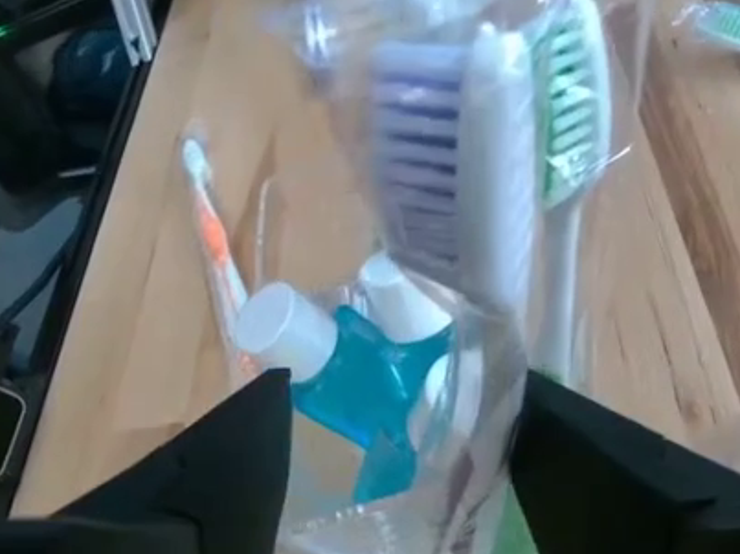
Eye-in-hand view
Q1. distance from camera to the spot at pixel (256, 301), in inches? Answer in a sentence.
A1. In this image, the depth of the spot at pixel (256, 301) is roughly 6.6 inches.

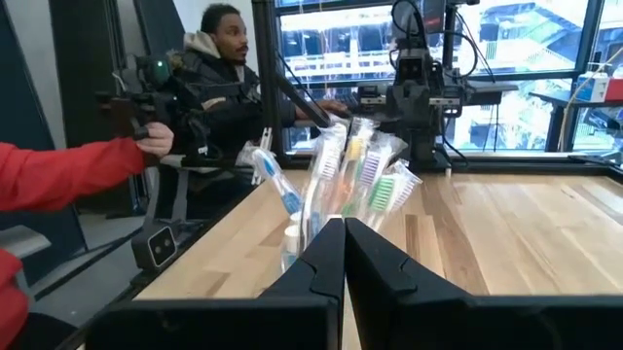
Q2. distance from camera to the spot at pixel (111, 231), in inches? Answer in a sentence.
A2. In this image, the depth of the spot at pixel (111, 231) is roughly 90.3 inches.

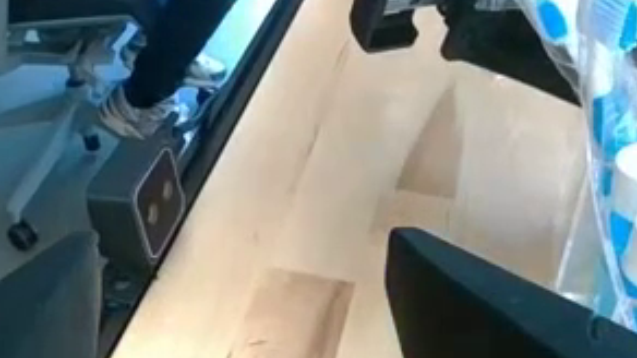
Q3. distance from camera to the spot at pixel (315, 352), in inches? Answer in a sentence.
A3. In this image, the depth of the spot at pixel (315, 352) is roughly 12.5 inches.

